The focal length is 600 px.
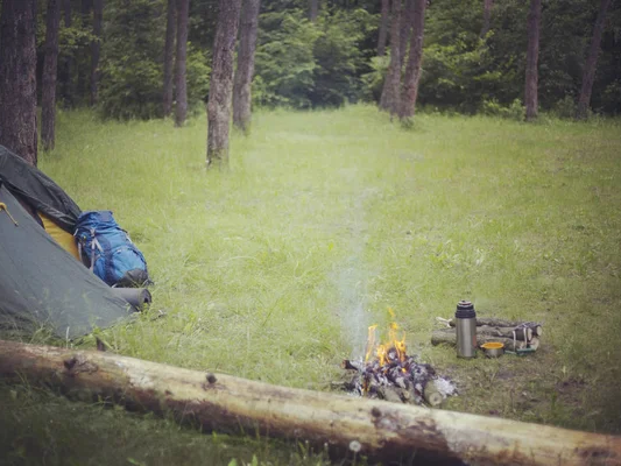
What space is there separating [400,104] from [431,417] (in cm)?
2422

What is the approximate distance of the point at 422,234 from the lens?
9.33 m

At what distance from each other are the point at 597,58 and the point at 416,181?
14.6 meters

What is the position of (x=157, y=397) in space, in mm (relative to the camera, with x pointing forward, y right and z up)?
(3945, -1011, -1092)

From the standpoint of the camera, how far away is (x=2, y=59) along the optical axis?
916 centimetres

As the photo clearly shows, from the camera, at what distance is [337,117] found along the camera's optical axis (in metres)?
30.1

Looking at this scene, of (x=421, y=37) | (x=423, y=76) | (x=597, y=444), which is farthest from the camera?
(x=423, y=76)

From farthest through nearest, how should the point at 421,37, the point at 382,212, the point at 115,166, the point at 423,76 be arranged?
the point at 423,76 > the point at 421,37 > the point at 115,166 > the point at 382,212

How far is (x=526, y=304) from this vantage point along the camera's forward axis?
21.9ft

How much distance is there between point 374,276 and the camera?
7475 mm

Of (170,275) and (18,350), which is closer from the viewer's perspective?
(18,350)

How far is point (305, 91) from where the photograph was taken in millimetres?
37189

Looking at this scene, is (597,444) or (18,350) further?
(18,350)

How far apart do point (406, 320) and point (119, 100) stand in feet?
80.4

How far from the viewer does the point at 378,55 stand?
38.5 m

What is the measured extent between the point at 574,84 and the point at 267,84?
54.6 ft

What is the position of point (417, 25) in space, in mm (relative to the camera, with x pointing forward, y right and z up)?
(21835, 3891, 7555)

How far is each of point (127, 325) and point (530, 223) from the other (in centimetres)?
662

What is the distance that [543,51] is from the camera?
1070 inches

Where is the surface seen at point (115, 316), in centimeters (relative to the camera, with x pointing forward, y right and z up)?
(584, -191, -82)

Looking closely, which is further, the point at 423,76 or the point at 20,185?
the point at 423,76

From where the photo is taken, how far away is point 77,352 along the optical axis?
4.21 meters

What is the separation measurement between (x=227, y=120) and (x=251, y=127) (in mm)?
8946
